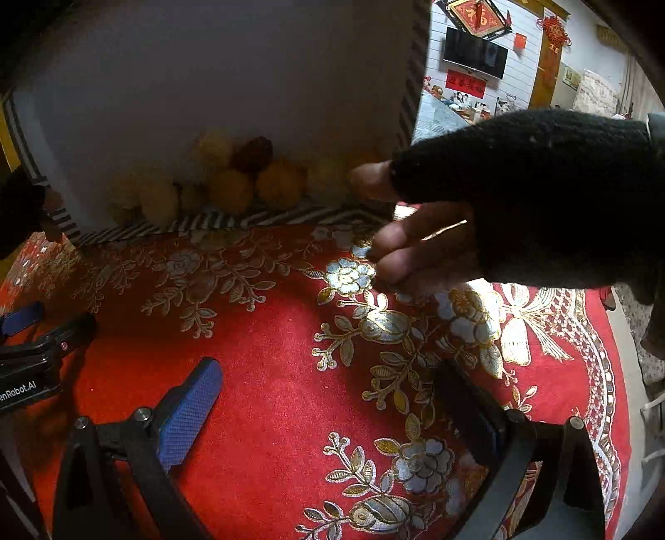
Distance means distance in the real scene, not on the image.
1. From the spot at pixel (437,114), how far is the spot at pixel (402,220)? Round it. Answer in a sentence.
The actual distance between the spot at pixel (437,114) and the spot at pixel (402,220) is close to 46 cm.
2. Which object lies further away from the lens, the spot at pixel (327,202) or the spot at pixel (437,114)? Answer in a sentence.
Between the spot at pixel (327,202) and the spot at pixel (437,114), the object deeper in the scene is the spot at pixel (437,114).
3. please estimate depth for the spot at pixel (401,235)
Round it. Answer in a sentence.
In camera coordinates, the spot at pixel (401,235) has a depth of 14 cm.
